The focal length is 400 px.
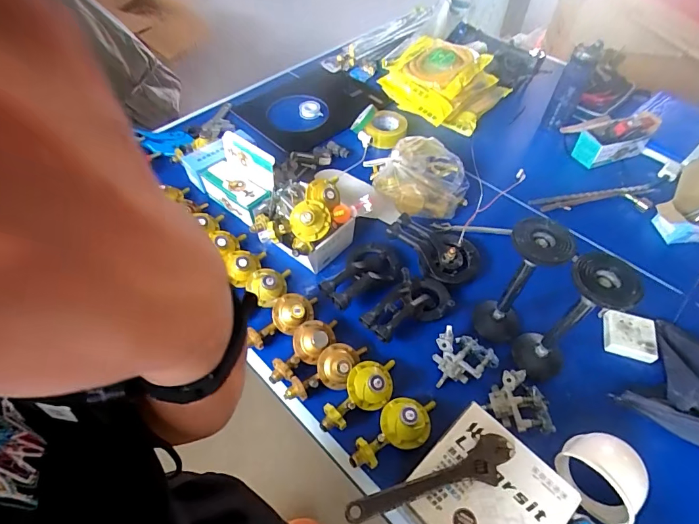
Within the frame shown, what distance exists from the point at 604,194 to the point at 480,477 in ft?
2.830

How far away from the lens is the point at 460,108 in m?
1.282

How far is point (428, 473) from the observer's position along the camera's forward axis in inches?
22.05

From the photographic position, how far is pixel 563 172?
122.6cm

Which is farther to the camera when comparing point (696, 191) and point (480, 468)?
point (696, 191)

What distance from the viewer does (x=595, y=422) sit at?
2.345 feet

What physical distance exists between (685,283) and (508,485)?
705mm

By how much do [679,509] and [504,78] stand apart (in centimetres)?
127.1

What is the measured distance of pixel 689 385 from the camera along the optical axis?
716mm

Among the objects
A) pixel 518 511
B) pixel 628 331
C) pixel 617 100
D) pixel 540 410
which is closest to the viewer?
pixel 518 511

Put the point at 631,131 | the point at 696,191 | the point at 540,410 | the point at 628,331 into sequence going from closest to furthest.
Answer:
1. the point at 540,410
2. the point at 628,331
3. the point at 696,191
4. the point at 631,131

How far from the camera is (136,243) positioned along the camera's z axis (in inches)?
4.18

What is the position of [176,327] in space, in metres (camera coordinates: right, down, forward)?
(-0.056, 0.021, 0.129)

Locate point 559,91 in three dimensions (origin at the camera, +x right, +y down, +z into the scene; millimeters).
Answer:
(634, -515, 1213)

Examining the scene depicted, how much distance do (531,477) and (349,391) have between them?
0.303 meters

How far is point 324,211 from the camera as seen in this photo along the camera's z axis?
828mm

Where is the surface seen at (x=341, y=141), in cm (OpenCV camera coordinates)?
(-2.3, -36.9, 122.7)

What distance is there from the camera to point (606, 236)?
40.51 inches

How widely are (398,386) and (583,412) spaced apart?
0.340 m

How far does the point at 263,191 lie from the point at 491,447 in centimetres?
72.8

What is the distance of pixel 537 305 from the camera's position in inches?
35.33

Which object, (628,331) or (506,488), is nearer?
(506,488)

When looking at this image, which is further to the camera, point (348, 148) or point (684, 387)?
point (348, 148)
